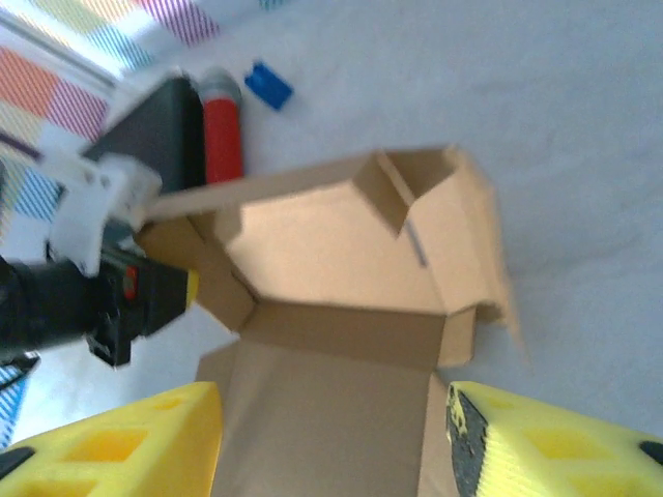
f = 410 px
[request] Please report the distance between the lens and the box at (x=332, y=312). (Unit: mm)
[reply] 345 millimetres
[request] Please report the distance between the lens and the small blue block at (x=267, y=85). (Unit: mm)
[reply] 434 millimetres
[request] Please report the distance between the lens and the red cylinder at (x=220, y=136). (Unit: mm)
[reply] 454 millimetres
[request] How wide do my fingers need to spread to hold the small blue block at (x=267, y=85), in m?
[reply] 0.028 metres
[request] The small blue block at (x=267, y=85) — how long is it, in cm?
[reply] 4.6 centimetres
